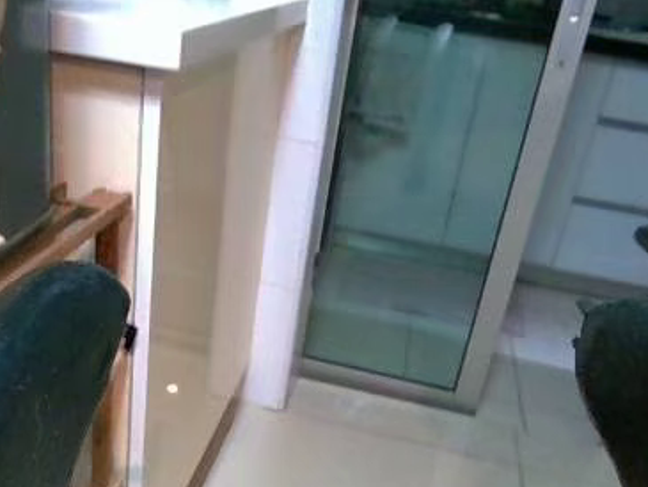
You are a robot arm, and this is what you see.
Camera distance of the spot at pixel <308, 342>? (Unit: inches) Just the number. 57.6
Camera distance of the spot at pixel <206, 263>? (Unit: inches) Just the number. 35.9
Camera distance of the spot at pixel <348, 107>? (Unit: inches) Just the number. 50.2
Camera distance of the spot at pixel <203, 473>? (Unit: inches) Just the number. 46.8
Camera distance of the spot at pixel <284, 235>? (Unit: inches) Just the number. 48.1
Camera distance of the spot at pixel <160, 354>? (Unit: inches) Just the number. 32.2
